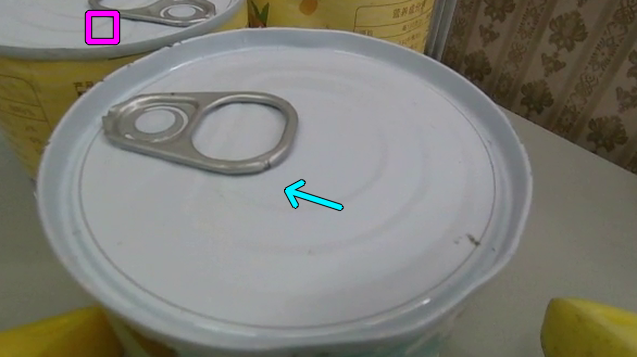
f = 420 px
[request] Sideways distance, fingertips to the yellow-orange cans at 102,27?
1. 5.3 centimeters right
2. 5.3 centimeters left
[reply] 2. 5.3 centimeters left
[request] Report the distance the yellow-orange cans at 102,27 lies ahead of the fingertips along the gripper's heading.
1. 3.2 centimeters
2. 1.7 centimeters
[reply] 1. 3.2 centimeters
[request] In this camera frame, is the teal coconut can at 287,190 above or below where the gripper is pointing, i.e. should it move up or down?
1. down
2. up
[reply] 2. up
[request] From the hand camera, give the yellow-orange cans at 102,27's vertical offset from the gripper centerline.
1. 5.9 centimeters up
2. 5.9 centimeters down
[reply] 1. 5.9 centimeters up
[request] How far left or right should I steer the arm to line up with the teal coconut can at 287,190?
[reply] 0.7 centimeters left
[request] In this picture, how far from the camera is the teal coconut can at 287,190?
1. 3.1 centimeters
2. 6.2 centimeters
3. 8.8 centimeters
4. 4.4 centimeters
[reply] 2. 6.2 centimeters
